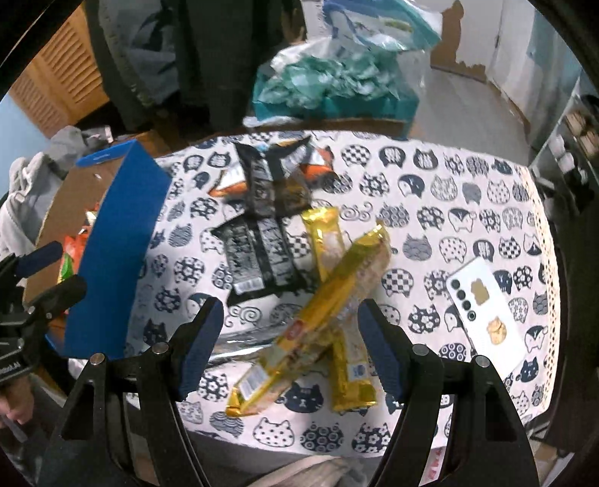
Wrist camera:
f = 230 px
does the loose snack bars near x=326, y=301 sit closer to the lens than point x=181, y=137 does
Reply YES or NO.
YES.
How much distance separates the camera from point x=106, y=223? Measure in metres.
0.216 m.
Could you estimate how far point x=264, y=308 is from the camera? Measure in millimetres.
256 mm.
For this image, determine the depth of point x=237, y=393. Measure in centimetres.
17.2 cm.
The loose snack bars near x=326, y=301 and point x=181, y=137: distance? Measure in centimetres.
93.4 cm.
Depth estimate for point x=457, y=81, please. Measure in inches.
38.1 in.
